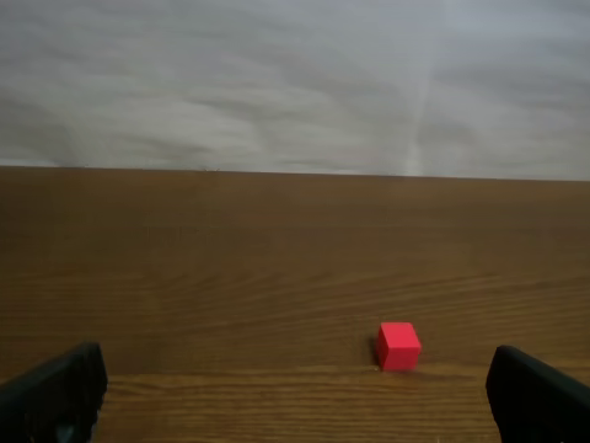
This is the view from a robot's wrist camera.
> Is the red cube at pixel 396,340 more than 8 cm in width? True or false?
False
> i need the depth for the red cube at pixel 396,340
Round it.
31 cm
